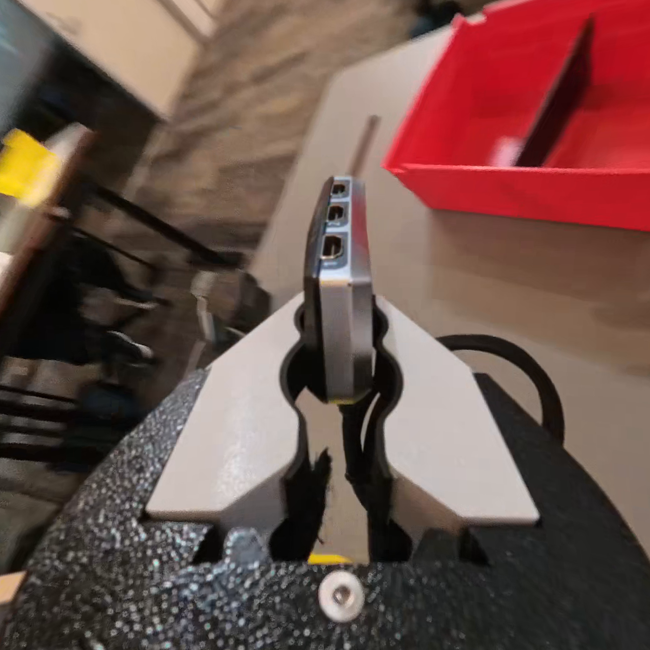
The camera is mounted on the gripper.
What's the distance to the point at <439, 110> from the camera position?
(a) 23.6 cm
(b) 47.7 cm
b
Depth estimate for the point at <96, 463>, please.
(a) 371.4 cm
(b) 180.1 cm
b
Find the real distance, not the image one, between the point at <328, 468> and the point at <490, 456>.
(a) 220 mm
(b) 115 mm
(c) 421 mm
c
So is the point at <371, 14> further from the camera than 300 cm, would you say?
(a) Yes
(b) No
b
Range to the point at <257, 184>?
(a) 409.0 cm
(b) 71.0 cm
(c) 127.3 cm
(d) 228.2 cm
d
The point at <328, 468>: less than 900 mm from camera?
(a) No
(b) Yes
b
